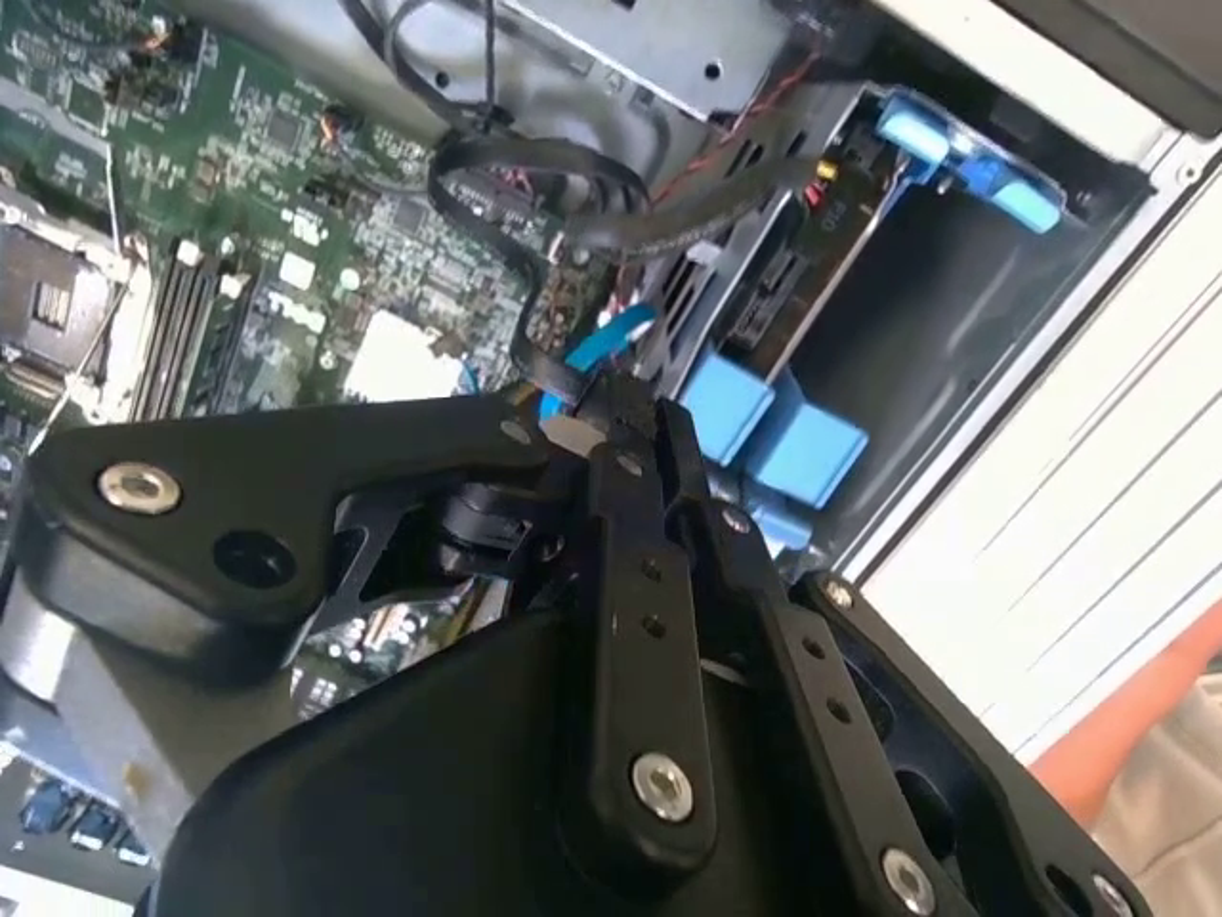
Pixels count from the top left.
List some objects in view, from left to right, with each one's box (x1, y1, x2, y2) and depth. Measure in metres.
1. green motherboard: [0, 0, 609, 418]; 0.320 m
2. blue cable: [538, 304, 655, 422]; 0.241 m

